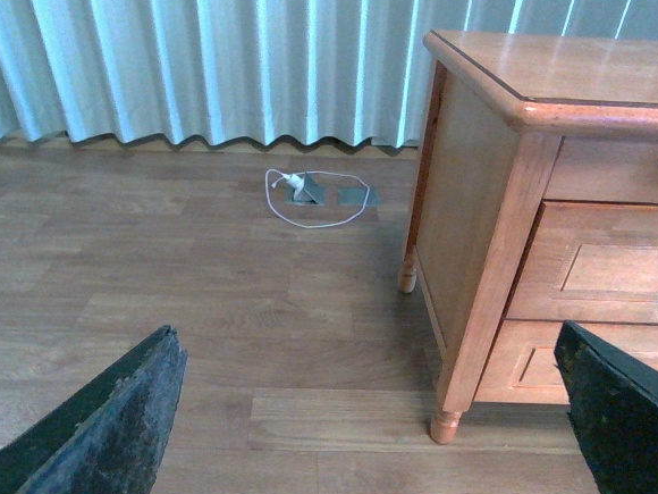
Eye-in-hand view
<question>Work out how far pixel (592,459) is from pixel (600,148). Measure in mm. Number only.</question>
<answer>387</answer>
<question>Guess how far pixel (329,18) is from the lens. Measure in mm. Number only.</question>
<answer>1397</answer>
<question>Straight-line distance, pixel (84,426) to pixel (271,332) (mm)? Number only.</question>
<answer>816</answer>
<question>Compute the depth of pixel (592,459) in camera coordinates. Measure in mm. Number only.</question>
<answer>88</answer>
